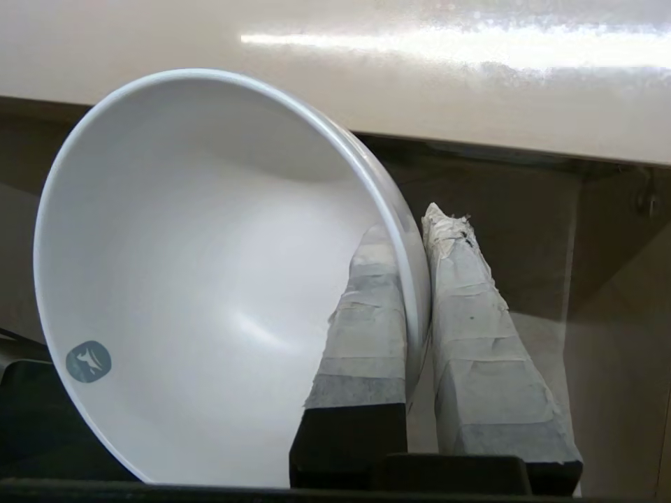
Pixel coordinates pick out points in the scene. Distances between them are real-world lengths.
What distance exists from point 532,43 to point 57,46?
12.76 inches

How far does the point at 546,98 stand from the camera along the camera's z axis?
212 millimetres

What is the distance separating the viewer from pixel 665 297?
10.65 inches

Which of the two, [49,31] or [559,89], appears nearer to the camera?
[559,89]

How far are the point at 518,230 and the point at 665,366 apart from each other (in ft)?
2.767

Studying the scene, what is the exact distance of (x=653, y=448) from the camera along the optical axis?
27.0 centimetres

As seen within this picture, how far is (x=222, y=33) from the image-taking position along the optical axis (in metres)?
0.284

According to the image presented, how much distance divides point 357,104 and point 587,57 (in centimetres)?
11.8

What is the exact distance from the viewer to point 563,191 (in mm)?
1009

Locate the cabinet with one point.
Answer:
(634, 335)

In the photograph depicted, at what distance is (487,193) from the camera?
1.086 meters

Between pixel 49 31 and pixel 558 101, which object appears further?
pixel 49 31

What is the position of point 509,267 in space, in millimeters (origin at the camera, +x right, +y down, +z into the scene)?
(430, 38, 1075)

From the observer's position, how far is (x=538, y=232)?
104.2 centimetres

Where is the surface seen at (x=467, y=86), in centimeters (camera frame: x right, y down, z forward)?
(6.8, -8.5, 22.6)

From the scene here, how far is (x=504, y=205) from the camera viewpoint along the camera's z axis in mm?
1071

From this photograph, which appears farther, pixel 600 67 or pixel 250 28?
pixel 250 28

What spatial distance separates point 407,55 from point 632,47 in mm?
108
